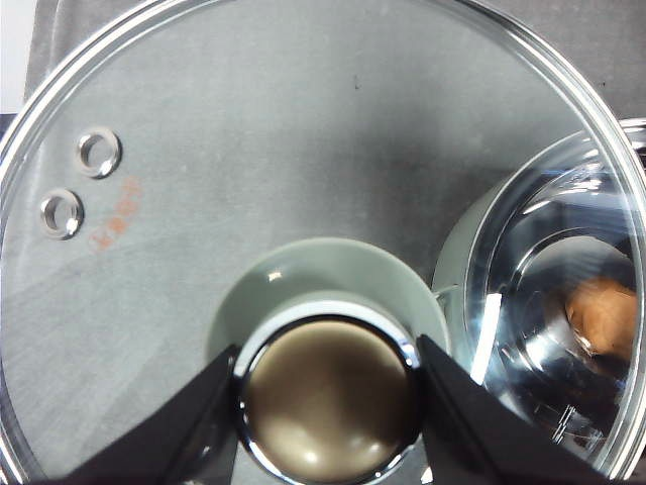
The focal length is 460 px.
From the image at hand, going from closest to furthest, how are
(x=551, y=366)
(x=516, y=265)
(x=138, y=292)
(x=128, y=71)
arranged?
(x=551, y=366)
(x=516, y=265)
(x=138, y=292)
(x=128, y=71)

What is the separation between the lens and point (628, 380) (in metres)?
0.18

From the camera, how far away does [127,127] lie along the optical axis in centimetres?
48.6

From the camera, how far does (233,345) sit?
120 mm

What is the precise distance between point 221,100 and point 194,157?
2.63 inches

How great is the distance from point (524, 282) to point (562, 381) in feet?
0.26

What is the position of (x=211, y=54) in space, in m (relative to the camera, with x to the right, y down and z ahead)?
(-0.133, -0.201, 0.494)

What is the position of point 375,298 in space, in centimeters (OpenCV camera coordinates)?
(1.1, 1.5, 12.3)

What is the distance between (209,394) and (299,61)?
0.45 metres

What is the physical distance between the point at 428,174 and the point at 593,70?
0.19 meters

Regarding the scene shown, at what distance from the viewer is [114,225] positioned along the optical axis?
466 mm

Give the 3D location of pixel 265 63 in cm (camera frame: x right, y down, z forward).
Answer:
(-7.4, -18.9, 48.6)

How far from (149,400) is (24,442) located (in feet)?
0.91

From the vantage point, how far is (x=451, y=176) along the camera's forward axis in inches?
17.52

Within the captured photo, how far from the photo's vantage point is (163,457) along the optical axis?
75 millimetres

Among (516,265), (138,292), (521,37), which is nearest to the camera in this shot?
(521,37)

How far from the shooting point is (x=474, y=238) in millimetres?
286

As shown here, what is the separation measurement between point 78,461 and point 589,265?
480mm

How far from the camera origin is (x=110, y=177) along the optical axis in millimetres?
477

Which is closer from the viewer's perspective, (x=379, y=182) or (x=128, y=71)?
(x=379, y=182)

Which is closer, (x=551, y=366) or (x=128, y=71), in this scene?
(x=551, y=366)

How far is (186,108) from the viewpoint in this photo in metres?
0.48

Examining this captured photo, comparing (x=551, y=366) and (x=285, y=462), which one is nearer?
(x=285, y=462)
